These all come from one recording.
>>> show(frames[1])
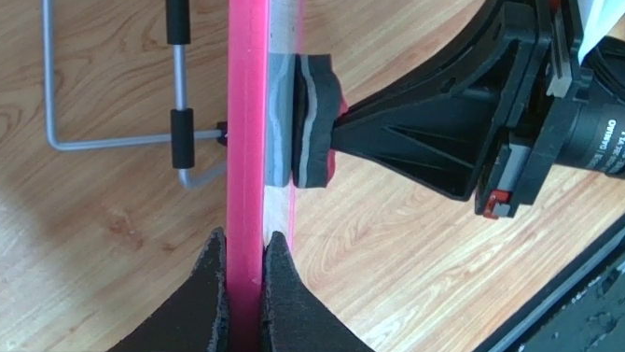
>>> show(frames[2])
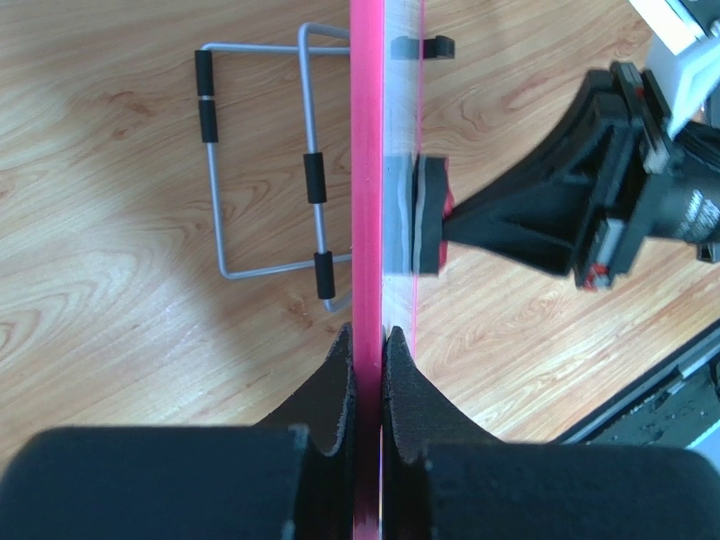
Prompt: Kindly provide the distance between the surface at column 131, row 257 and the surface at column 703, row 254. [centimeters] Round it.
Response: 59

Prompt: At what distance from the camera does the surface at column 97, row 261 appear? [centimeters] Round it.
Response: 32

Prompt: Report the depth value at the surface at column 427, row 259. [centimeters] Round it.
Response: 29

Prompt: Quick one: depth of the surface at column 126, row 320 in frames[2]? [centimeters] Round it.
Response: 34

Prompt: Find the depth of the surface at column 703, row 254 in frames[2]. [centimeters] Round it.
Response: 54

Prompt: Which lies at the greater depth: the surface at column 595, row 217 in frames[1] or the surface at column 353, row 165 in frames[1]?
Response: surface at column 595, row 217 in frames[1]

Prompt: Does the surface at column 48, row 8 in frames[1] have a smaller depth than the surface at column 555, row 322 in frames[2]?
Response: Yes

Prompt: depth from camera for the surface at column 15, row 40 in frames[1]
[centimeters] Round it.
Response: 31

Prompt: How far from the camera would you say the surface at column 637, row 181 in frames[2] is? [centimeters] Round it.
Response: 22

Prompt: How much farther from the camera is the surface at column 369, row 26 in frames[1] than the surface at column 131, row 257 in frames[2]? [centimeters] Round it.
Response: 9

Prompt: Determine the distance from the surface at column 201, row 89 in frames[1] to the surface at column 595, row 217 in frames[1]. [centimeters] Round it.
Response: 41

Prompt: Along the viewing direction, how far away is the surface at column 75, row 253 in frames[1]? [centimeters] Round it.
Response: 35

